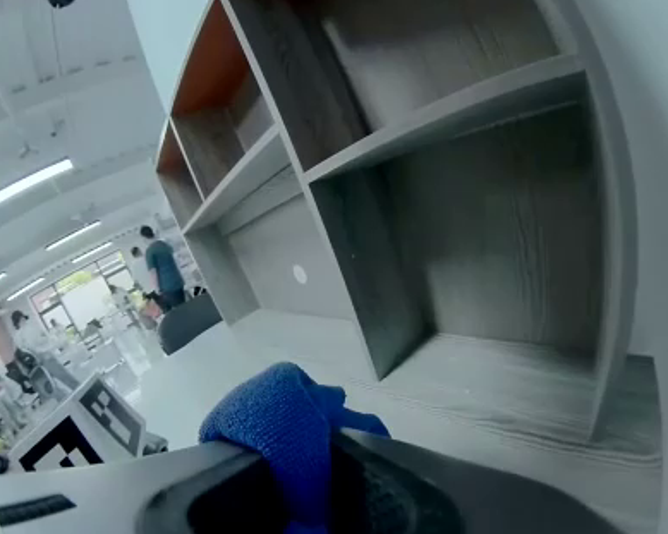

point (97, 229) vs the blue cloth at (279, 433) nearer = blue cloth at (279, 433)
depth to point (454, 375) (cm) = 29.2
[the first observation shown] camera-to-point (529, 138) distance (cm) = 21.8
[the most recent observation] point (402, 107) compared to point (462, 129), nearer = point (462, 129)
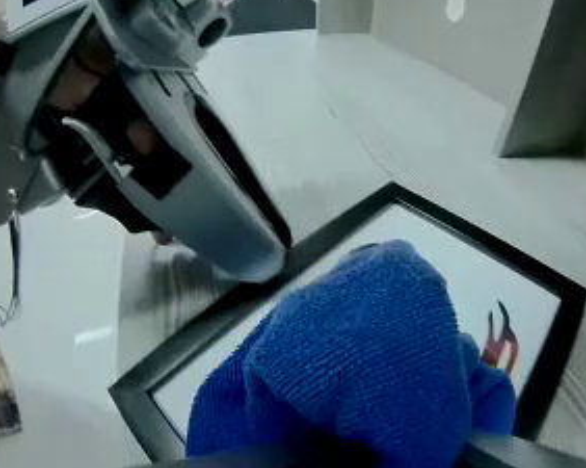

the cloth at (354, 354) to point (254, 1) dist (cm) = 134.2
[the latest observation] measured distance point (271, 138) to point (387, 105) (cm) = 15.9
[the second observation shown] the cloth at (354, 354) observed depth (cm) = 7.4
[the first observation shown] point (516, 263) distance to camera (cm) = 27.7
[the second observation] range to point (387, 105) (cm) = 36.3
